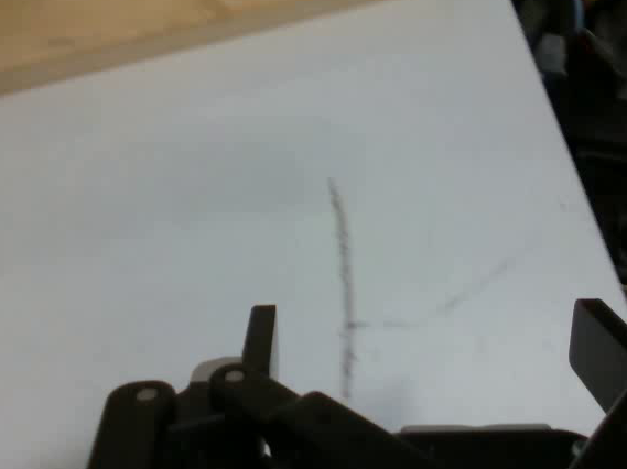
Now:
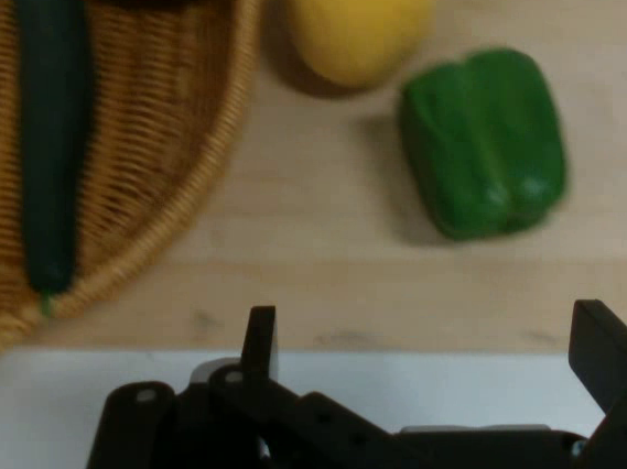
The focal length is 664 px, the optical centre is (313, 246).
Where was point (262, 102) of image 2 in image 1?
out of view
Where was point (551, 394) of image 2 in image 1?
[92, 95]
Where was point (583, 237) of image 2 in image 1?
out of view
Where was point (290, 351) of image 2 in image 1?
out of view
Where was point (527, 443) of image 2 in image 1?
on the gripper
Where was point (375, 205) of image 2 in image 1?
out of view
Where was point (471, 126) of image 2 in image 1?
out of view
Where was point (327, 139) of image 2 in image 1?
out of view
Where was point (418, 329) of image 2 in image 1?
out of view
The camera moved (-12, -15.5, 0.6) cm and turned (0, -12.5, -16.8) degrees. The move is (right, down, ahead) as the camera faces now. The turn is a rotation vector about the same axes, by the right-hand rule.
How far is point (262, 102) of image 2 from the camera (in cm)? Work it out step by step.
Same point in image 1: out of view, so can't triangulate
Estimated depth ≈ 36.6 cm
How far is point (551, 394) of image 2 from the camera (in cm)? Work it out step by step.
Same point in image 1: (92, 95)
Lens distortion: small
With the camera's turn undone = (92, 95) rotated by (0, 12.5, 16.8) degrees = (292, 66)
Parallax in y = 66 - 394 = -328 px
Pixels from centre = 66 - 246 = -180 px
Depth = (focal length * move down - pixels from centre * move ahead) / parallax = (664 * (-15.5) - (-180) * 0.6) / (-328) = (-10292 - (-108)) / (-328) = -10184 / (-328) = 31.0 cm
